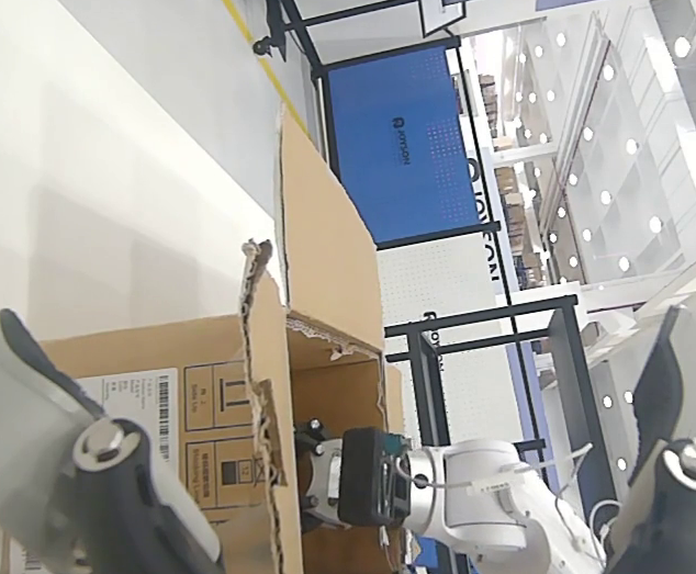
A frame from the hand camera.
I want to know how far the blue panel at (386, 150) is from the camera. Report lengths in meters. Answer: Somewhere near 3.75 m.
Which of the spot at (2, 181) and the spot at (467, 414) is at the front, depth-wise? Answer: The spot at (2, 181) is closer to the camera.
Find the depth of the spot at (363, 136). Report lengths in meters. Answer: Around 3.82 m.
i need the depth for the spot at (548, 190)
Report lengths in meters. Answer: It's roughly 6.14 m from the lens.
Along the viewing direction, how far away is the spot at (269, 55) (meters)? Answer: The depth is 3.06 m.
